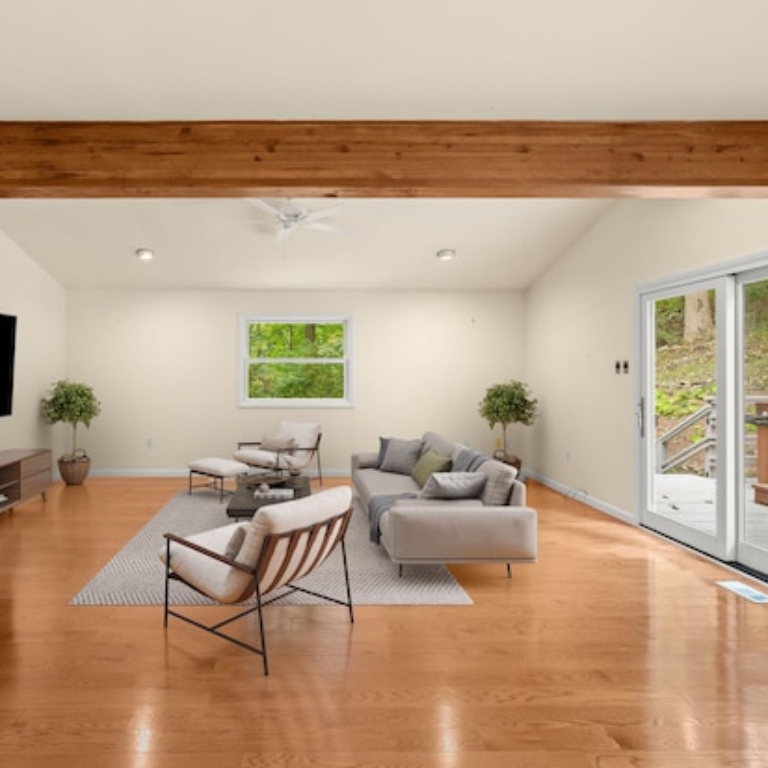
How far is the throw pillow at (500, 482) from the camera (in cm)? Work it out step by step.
Opposite edges: (496, 460), (496, 506)
Physical size ≈ 32.5 cm
Size in pixels = 506 - 460 = 46 px
Focal length ≈ 550 px
Depth = focal length * physical size / size in pixels = 550 * 32.5 / 46 = 388.6 cm
